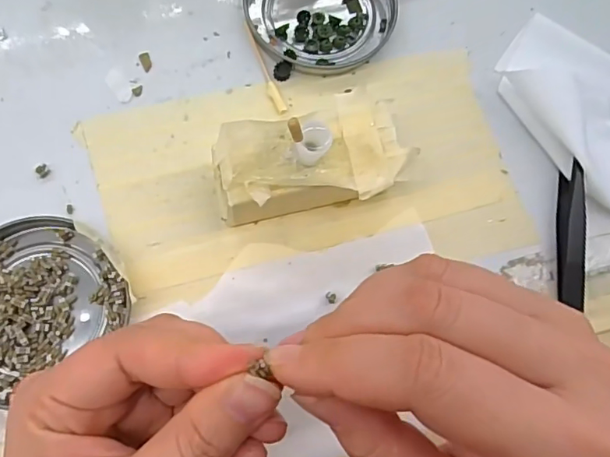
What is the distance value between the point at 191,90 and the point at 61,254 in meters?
0.10

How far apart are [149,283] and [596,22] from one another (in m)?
0.28

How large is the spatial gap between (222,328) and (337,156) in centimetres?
9.2

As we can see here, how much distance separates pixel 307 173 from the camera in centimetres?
21.5

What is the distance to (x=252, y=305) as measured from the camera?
0.762ft

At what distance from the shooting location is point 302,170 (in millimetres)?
215

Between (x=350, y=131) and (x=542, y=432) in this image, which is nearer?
(x=542, y=432)

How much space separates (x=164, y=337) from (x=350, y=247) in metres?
0.11

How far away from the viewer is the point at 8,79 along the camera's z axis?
0.25 m

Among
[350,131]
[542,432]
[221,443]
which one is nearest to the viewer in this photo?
[542,432]

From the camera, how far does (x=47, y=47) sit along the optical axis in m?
0.25

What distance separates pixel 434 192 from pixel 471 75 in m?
0.07

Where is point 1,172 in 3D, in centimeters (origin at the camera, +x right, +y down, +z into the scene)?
(-14.7, -2.7, 23.5)

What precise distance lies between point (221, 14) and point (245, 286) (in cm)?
14.7

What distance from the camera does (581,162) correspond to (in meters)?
0.25

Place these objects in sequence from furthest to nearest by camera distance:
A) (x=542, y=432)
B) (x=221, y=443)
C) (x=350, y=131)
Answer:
(x=350, y=131)
(x=221, y=443)
(x=542, y=432)

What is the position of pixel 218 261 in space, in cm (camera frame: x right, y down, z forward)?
(-4.0, 1.5, 23.4)

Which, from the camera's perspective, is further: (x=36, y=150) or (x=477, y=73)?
(x=477, y=73)

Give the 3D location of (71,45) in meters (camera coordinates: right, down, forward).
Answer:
(-0.122, -0.095, 0.254)

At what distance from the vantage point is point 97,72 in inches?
9.91

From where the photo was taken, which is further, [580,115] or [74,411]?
[580,115]

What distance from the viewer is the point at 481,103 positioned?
27.1 centimetres

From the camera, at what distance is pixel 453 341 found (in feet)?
0.43
